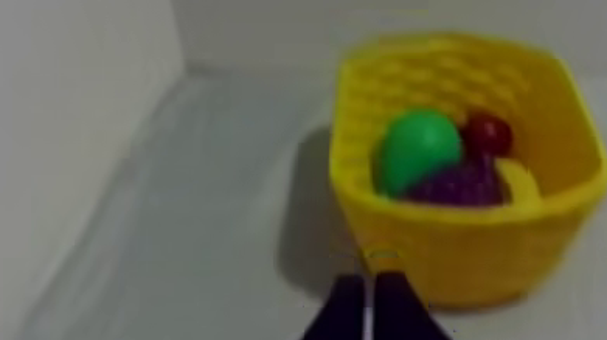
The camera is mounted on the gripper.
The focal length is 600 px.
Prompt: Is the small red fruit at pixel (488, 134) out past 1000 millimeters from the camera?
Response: no

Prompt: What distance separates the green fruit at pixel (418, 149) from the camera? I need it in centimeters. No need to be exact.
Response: 49 centimeters

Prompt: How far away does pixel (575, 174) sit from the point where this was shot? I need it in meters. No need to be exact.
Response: 0.42 meters

